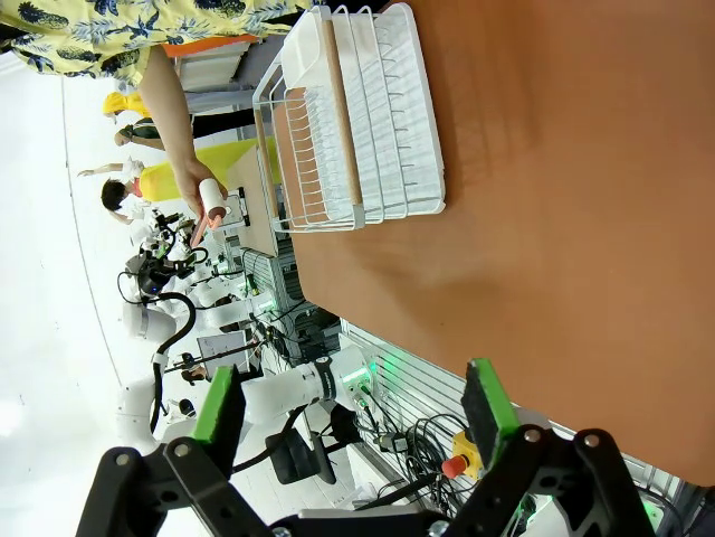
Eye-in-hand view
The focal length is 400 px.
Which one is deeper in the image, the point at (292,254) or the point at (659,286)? the point at (292,254)
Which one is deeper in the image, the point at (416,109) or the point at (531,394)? the point at (416,109)
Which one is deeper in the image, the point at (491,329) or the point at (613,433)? the point at (491,329)
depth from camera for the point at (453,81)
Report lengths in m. 0.468 m
